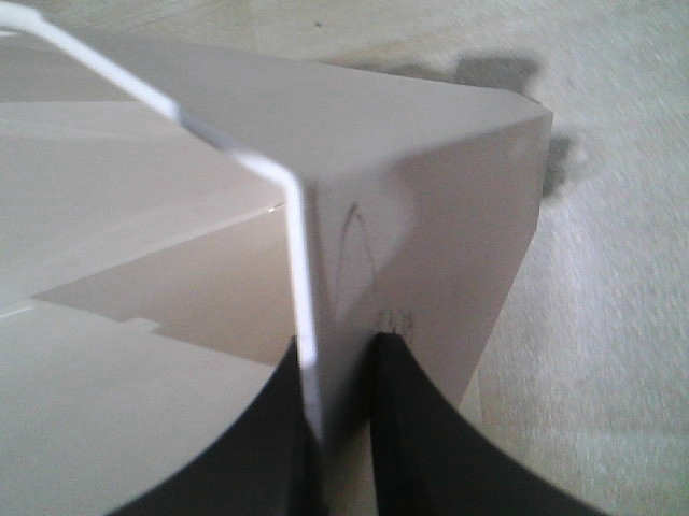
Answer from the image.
### Could you estimate how far the surface at (455, 454) is from the camera?
2.9 inches.

### What distance separates the surface at (455, 454) from the surface at (616, 248)?
25.4 inches.

### distance from camera to the surface at (342, 430)?
3.9 inches.

### please estimate depth for the surface at (648, 500)
23.1 inches.

### Am I right that the surface at (309, 135) is closer to the camera than the surface at (616, 248), or not?
Yes.

